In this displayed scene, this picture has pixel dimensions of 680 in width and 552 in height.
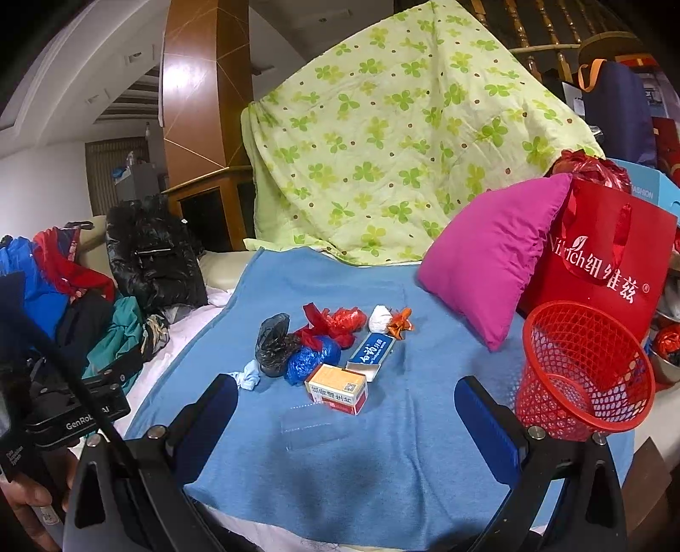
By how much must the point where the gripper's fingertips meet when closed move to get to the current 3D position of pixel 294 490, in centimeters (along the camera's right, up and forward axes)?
(-6.4, -20.4, 13.1)

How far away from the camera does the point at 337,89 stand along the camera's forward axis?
90.1cm

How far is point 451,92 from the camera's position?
2.174ft

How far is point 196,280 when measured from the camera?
2.684 ft

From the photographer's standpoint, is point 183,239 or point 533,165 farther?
point 183,239

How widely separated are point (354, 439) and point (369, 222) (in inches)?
34.10

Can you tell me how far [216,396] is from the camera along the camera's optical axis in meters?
0.089

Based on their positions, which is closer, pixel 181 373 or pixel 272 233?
pixel 181 373

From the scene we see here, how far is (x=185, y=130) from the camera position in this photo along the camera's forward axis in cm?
86.8

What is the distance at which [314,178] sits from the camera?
105.8 cm

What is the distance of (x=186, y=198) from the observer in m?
1.032

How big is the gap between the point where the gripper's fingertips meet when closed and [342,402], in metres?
0.255

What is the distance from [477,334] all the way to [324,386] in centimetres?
32.8

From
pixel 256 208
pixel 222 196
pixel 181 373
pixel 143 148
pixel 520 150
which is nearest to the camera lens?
pixel 181 373

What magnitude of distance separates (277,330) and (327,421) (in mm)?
196

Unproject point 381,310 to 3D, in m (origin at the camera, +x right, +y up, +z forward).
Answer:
(0.074, -0.022, 0.528)

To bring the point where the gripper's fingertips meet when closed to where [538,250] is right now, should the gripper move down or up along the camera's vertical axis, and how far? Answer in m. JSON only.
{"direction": "up", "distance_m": 0.130}

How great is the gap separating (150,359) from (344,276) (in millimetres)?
634

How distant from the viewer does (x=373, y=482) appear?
261mm

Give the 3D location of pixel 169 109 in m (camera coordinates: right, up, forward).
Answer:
(-0.868, 0.946, 0.810)

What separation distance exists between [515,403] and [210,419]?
16.27 inches

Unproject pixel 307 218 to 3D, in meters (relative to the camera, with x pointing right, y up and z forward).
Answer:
(-0.150, 0.336, 1.029)

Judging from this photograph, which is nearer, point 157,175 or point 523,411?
point 523,411

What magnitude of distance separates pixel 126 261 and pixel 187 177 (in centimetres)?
58.4

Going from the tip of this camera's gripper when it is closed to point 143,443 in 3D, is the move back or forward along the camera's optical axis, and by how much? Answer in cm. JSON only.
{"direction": "back", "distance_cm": 7.4}

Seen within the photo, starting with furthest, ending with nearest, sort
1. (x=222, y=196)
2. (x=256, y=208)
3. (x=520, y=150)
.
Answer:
1. (x=256, y=208)
2. (x=222, y=196)
3. (x=520, y=150)

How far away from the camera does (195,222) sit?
1088mm
